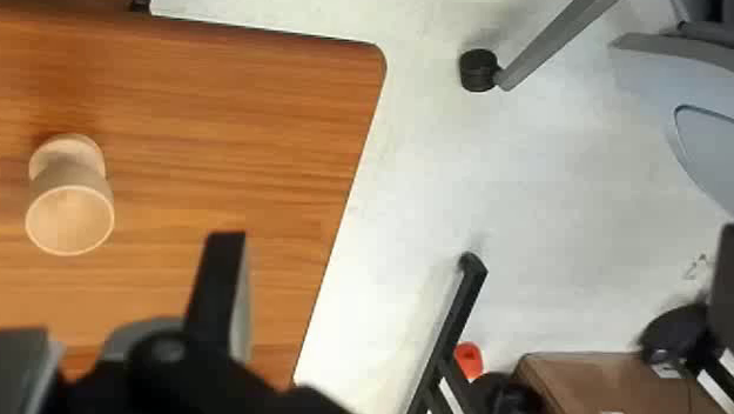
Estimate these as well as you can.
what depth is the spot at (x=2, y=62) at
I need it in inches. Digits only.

18.6

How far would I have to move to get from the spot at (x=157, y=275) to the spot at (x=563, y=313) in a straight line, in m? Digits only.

1.220

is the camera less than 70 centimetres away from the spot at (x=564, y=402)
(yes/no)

no

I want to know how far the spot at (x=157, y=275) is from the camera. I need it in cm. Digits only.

58.2

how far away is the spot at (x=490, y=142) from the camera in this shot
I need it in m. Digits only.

1.396

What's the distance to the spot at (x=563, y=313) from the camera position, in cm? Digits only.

167.6

